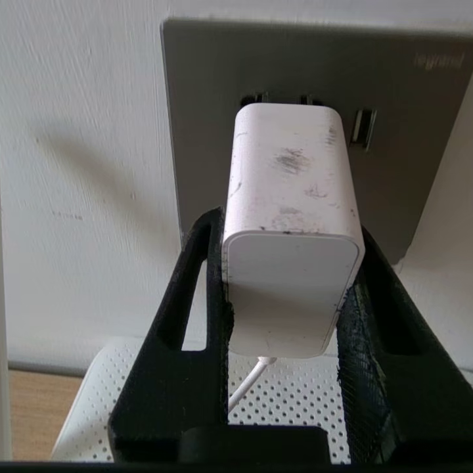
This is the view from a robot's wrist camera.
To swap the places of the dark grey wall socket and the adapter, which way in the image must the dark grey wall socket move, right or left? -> left
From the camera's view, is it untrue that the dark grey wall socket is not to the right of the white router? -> yes
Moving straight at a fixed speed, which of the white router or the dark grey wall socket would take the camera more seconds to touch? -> the white router
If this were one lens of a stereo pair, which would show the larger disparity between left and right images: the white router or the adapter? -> the adapter
